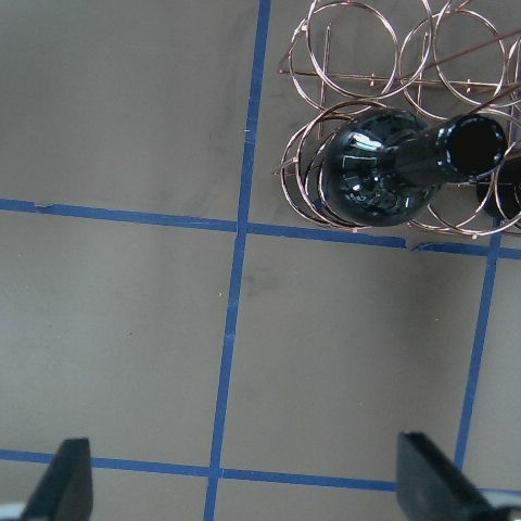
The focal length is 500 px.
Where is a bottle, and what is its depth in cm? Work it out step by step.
Pixel: (388, 163)
Edges: (410, 219), (416, 117)
Size in pixels = √((416 - 410)² + (219 - 117)²) = 102 px
Physical size ≈ 5.9 cm
Depth = focal length × physical size / size in pixels = 500 × 5.9 / 102 = 28.9 cm
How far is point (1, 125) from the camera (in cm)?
44.8
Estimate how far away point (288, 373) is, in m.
0.48
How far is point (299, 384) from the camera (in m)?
0.48
